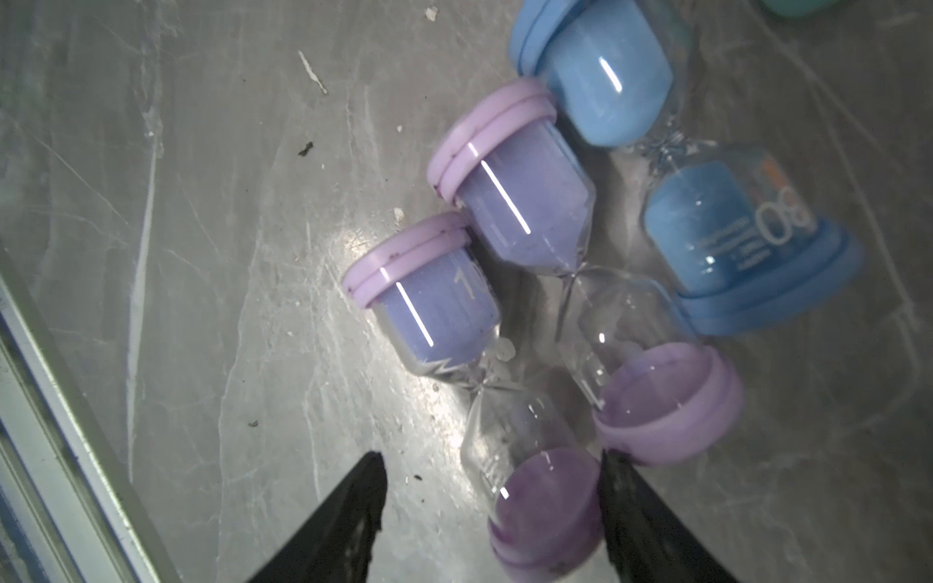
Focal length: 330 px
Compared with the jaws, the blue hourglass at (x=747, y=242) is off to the right.
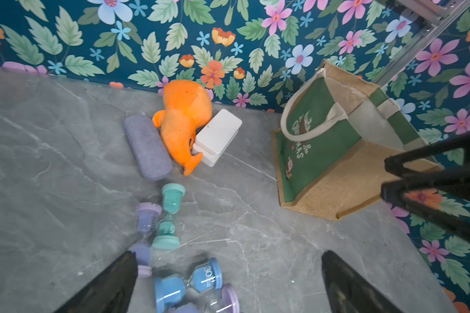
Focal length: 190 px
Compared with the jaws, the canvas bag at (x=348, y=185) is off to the right.
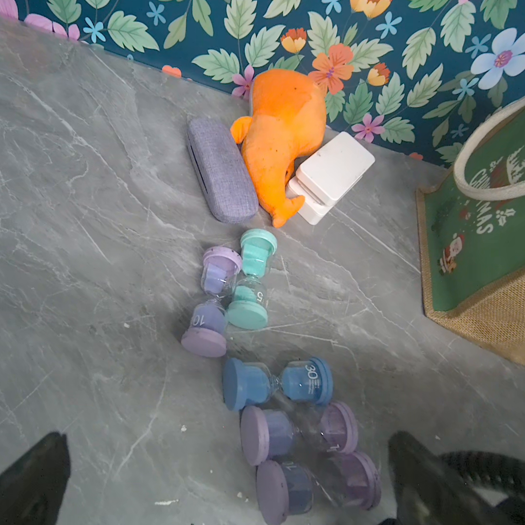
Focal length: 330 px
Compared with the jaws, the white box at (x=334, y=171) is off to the right.
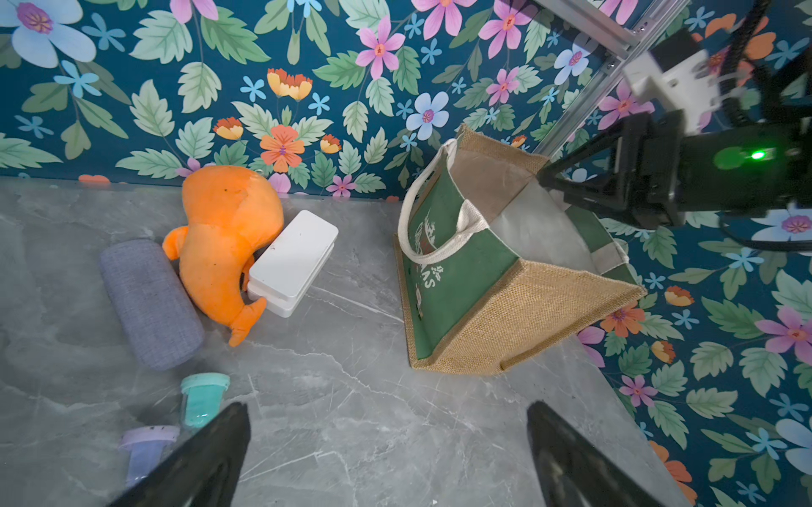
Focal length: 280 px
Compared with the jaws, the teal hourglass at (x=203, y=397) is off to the left.
